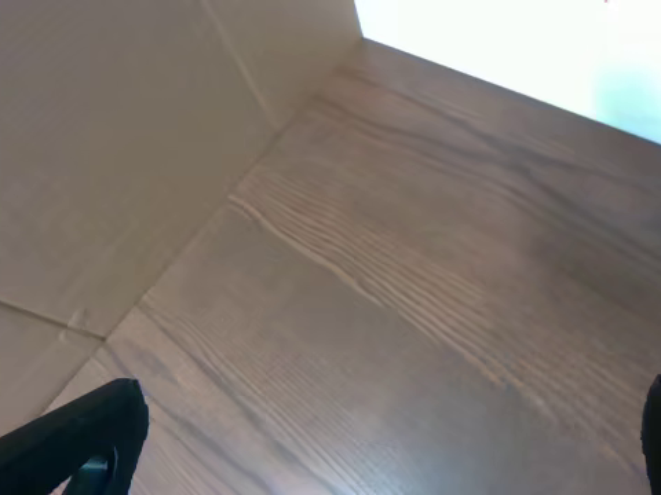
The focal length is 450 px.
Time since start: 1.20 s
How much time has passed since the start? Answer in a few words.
1.20 s
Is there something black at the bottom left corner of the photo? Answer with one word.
Yes
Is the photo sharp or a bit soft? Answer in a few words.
A bit soft
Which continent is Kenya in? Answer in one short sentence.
Kenya is in Africa.
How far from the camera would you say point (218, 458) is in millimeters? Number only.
522
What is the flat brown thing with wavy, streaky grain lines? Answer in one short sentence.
It is a surface with a wood-grain look.
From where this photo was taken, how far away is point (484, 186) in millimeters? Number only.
566
